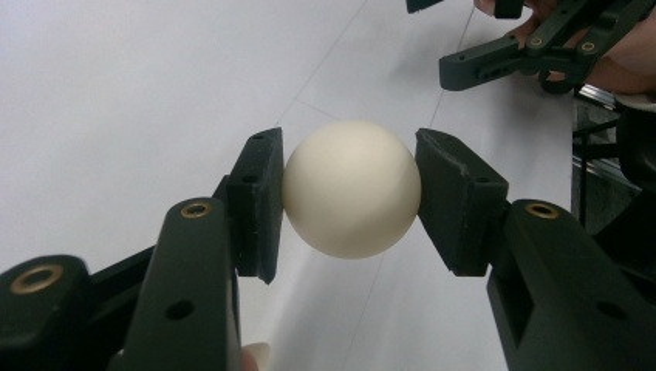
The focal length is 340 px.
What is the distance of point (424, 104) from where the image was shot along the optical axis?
0.253m

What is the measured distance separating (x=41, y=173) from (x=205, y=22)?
0.152m

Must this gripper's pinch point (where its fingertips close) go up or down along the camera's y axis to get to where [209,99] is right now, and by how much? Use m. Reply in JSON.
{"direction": "up", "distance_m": 0.051}

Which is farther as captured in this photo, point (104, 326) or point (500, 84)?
point (500, 84)

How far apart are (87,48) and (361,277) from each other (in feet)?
0.738

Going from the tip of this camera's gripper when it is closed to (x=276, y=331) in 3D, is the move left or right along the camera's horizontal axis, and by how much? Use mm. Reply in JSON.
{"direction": "left", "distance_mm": 29}

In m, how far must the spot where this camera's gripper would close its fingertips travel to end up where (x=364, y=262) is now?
0.087

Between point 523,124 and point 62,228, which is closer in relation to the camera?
point 62,228

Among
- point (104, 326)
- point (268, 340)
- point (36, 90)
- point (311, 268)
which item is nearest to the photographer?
point (104, 326)

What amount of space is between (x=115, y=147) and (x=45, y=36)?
0.103 m

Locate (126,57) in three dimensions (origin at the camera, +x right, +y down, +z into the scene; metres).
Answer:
(-0.132, -0.084, 0.219)

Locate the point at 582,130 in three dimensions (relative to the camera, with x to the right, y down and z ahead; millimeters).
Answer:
(1001, -217, 1309)

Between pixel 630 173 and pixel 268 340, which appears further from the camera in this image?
pixel 630 173

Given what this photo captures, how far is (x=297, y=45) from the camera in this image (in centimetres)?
25.8

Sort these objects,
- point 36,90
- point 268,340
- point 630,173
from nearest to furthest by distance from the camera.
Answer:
point 268,340 → point 36,90 → point 630,173

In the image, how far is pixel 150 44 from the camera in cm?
22.9

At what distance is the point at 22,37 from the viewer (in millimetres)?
210

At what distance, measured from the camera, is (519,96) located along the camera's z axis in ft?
0.911

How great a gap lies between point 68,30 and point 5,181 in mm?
117

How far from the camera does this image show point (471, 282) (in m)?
0.186

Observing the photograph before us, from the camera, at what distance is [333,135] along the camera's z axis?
81mm

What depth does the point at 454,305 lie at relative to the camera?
17.8cm

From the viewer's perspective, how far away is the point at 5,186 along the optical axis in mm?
163

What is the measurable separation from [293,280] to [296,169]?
0.329 feet

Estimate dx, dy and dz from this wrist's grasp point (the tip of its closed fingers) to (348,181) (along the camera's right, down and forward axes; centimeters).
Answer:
(0.0, 0.4, -3.2)

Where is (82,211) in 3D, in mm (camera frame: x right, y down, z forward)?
(-121, 13, 165)

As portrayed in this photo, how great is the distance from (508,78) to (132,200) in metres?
0.299
